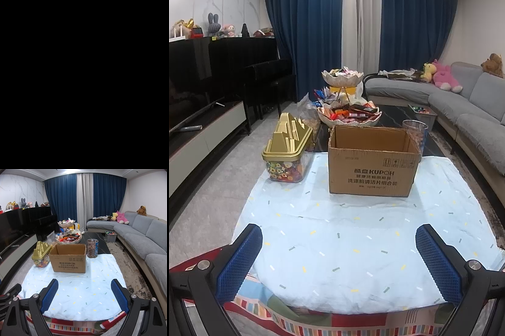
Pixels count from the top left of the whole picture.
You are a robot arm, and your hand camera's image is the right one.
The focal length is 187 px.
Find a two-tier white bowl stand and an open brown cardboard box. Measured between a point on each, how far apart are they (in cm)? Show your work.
Two-tier white bowl stand: at (349, 112), depth: about 74.7 cm
Open brown cardboard box: at (373, 162), depth: about 45.4 cm
Gap in the image plane: about 22.9 cm
Depth gap = 74.7 - 45.4 = 29.3 cm
Straight-line distance = sqrt(gap in the image plane^2 + depth gap^2) = sqrt(22.9^2 + 29.3^2) = 37.2 cm
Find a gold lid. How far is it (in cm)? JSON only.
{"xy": [288, 151], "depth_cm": 52.1}
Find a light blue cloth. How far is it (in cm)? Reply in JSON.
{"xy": [356, 239], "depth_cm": 41.2}
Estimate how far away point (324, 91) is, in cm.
113.6
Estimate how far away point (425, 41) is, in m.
2.100
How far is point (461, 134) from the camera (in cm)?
128.2
